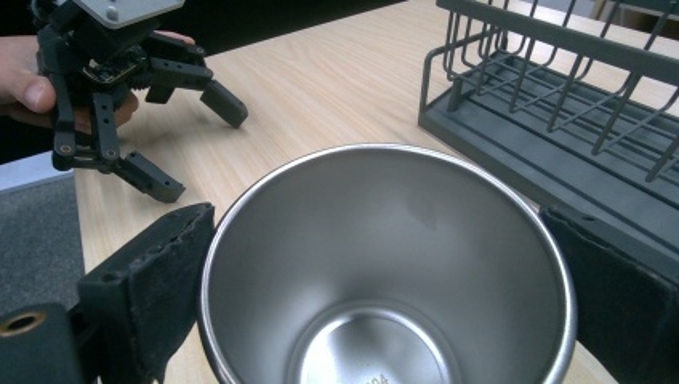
What's the spatial distance between point (x=180, y=309) and point (x=354, y=79) in metres?
=> 0.327 m.
Find the distance between point (x=346, y=204) and the camera. Answer in metres.
=> 0.100 m.
point (x=583, y=96) further than 0.19 m from cam
Reply YES or NO.
=> YES.
Which is the far one, point (x=417, y=184) or point (x=354, y=79)?
=> Point (x=354, y=79).
Estimate how far from the lens point (x=180, y=309) is. Answer in metres.
=> 0.070 m.
what is the distance from camera to point (x=32, y=232) minus the distance to point (x=170, y=196)
Answer in metres.
=> 0.831 m.
how far away is point (x=170, y=196) from point (x=346, y=204)
Answer in metres.
=> 0.177 m.
